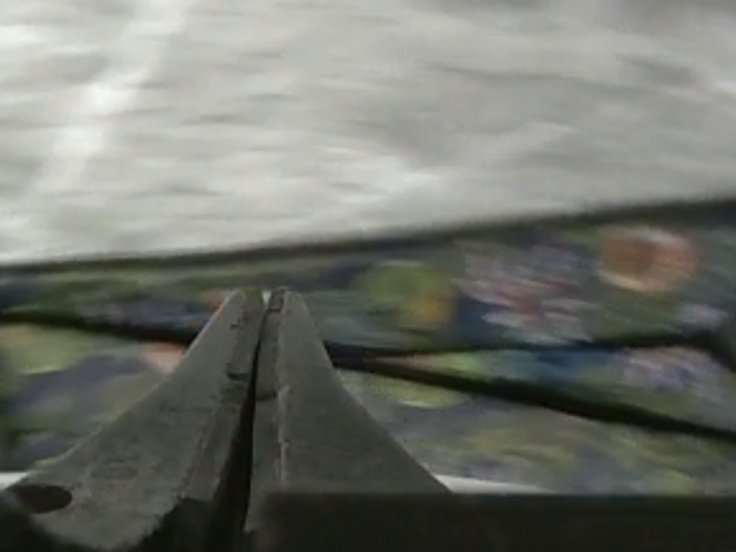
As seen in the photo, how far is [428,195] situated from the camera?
226 millimetres

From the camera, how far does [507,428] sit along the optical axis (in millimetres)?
264

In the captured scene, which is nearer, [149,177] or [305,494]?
[305,494]

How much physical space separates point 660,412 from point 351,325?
8.4cm

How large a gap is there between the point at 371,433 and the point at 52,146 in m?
0.143

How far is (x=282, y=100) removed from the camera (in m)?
0.208

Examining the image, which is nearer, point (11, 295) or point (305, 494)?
point (305, 494)

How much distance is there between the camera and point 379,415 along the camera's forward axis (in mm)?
261

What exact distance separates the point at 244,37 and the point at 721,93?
10.0 centimetres

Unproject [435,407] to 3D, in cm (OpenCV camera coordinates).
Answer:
(1.7, 3.3, 25.9)

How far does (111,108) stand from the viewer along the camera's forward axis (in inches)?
8.16

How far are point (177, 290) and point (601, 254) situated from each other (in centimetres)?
9.9

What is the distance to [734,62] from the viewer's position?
20.8 cm

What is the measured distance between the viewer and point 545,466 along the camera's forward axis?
0.272 metres

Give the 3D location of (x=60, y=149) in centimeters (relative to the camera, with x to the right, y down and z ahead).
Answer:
(-6.7, -2.7, 21.3)

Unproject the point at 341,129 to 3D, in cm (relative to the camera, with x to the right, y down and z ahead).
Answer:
(-0.6, -3.1, 21.3)

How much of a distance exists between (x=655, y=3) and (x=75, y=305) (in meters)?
0.146

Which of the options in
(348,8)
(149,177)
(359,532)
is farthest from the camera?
(149,177)

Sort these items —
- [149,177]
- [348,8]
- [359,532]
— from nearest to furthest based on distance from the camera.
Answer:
[359,532]
[348,8]
[149,177]

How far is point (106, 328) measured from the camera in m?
0.240

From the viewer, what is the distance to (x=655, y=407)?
0.860 ft

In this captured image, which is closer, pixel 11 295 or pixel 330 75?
pixel 330 75
